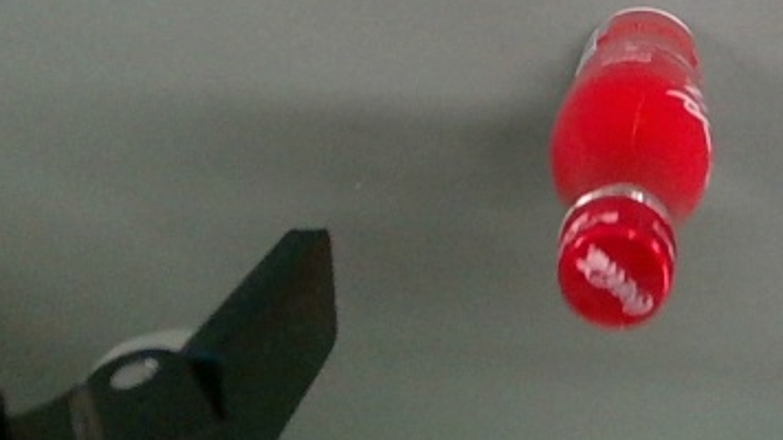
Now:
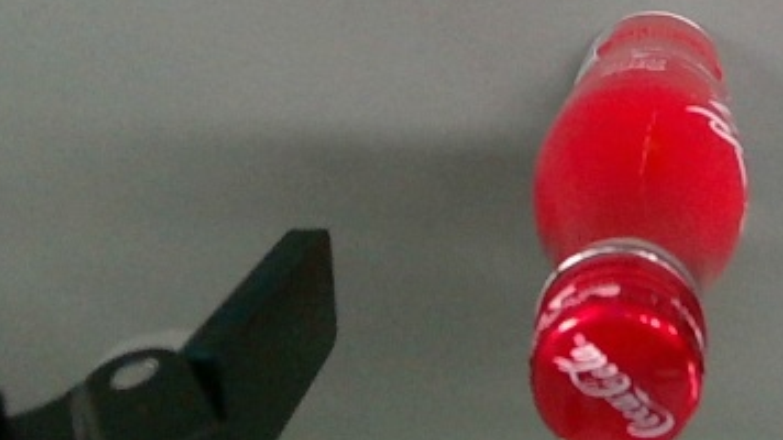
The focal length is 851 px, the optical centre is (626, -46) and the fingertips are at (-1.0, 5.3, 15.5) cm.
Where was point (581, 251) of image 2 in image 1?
[591, 192]
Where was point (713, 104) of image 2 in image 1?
[688, 88]
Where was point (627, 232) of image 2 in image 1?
[624, 179]
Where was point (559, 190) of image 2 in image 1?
[572, 147]
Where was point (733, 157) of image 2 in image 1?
[701, 130]
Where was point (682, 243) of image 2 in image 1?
[662, 189]
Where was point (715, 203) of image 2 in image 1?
[687, 163]
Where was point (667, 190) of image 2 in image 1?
[652, 152]
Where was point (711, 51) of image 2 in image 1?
[689, 43]
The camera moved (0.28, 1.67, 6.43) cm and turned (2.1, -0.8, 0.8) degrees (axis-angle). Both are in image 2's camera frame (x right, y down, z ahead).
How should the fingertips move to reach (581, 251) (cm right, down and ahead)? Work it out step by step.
In image 1: (591, 192)
Lens distortion: small
With the camera's turn undone = (591, 192) rotated by (-2.1, 0.8, -0.8) degrees = (606, 226)
Parallax in x = 606 - 581 = 25 px
Pixels from centre = 606 - 626 = -20 px
Depth = (focal length · move right - pixels from centre · move ahead) / parallax = (851 · 0.28 - (-20) · 6.43) / 25 = (238.28 - (-128.6)) / 25 = 366.88 / 25 = 14.7 cm
Right of the camera = (x - centre x) · depth / focal length = (581 - 626) · 14.7 / 851 = -0.8 cm
Down from the camera = (y - centre y) · depth / focal length = (251 - (-46)) · 14.7 / 851 = 5.1 cm
Offset = (right, down, depth) - fingertips = (-0.8, 5.1, 14.7) - (-1.0, 5.3, 15.5) = (0.2, -0.2, -0.8) cm
Between the fingers? yes
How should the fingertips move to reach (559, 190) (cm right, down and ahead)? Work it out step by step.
In image 1: (572, 147)
Lens distortion: small
With the camera's turn undone = (572, 147) rotated by (-2.1, 0.8, -0.8) degrees = (586, 181)
Parallax in x = 586 - 559 = 27 px
Pixels from centre = 586 - 626 = -40 px
Depth = (focal length · move right - pixels from centre · move ahead) / parallax = (851 · 0.28 - (-40) · 6.43) / 27 = (238.28 - (-257.2)) / 27 = 495.48 / 27 = 18.4 cm
Right of the camera = (x - centre x) · depth / focal length = (559 - 626) · 18.4 / 851 = -1.4 cm
Down from the camera = (y - centre y) · depth / focal length = (190 - (-46)) · 18.4 / 851 = 5.1 cm
Offset = (right, down, depth) - fingertips = (-1.4, 5.1, 18.4) - (-1.0, 5.3, 15.5) = (-0.4, -0.2, 2.9) cm
Between the fingers? no
